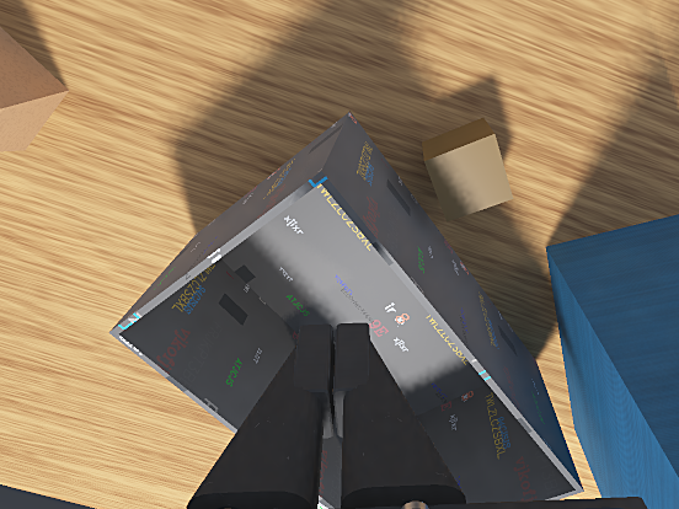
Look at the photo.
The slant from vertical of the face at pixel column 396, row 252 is 1°.
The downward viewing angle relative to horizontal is 60°.
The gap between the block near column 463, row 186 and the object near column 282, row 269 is 1.2 cm.
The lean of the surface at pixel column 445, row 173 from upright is 90°.
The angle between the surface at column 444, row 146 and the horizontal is 89°.
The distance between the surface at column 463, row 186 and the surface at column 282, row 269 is 11.8 cm.
